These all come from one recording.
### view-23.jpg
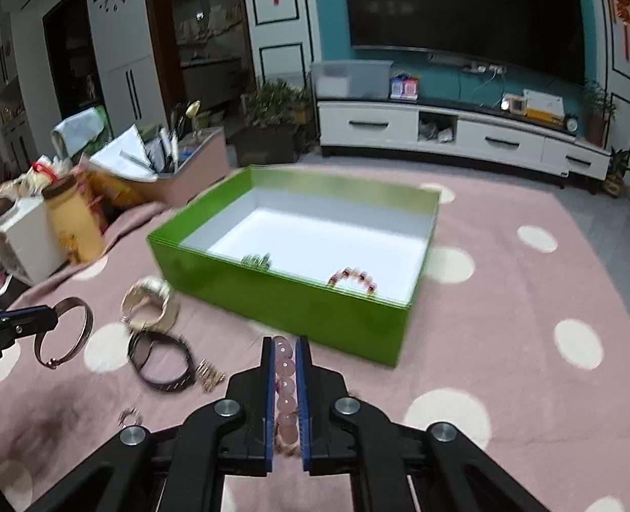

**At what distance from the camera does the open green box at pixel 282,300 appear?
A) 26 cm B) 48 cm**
A)

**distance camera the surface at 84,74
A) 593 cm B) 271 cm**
B)

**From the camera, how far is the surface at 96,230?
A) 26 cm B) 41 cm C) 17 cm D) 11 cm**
B)

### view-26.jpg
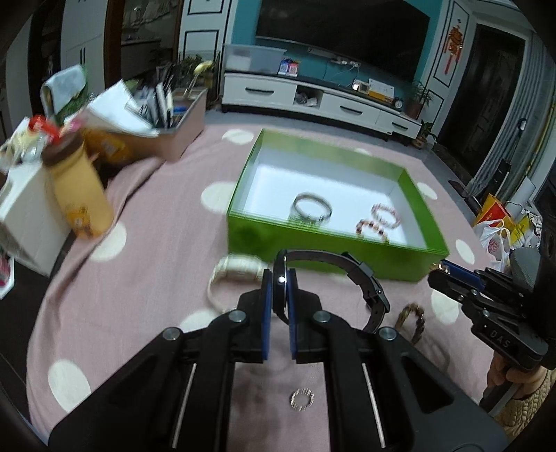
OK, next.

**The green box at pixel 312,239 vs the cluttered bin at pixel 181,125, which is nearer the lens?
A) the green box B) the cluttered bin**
A)

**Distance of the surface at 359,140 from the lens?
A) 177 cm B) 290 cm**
A)

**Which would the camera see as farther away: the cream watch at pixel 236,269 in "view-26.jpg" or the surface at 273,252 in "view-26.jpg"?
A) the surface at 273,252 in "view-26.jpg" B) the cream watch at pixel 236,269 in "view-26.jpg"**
A)

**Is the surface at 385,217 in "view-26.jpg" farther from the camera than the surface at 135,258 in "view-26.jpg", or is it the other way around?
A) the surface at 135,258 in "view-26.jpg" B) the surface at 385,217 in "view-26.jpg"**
B)

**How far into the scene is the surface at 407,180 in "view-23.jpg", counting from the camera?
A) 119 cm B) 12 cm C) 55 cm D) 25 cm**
C)

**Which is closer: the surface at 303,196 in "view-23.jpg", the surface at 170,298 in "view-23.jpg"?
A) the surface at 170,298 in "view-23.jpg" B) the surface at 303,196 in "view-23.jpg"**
A)

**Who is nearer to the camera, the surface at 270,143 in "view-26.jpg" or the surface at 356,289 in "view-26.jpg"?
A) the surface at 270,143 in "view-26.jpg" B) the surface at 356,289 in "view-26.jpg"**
B)

